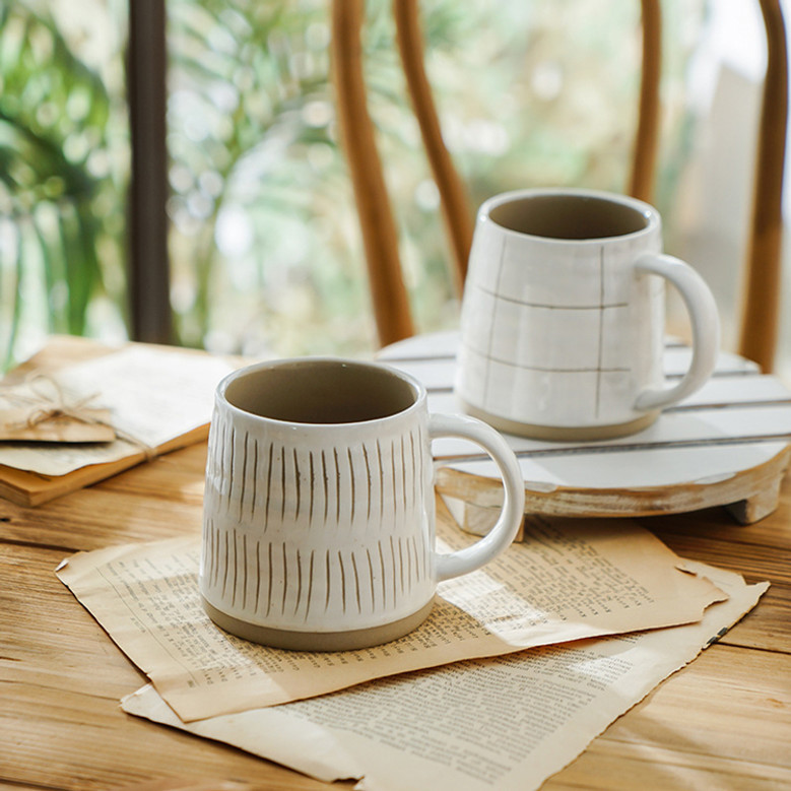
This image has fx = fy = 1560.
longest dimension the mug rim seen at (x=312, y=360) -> 0.088 metres end to end.
